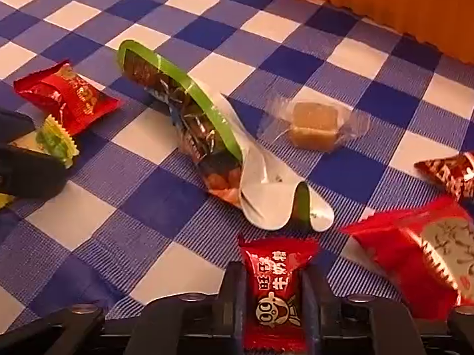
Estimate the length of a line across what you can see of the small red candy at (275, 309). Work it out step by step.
Actual span ≈ 3.4 cm
Endpoints: (273, 351), (279, 237)
Apparent span = √((279 - 273)² + (351 - 237)²) = 114 px
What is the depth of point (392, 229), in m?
0.168
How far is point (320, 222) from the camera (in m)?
0.180
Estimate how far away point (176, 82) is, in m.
0.198
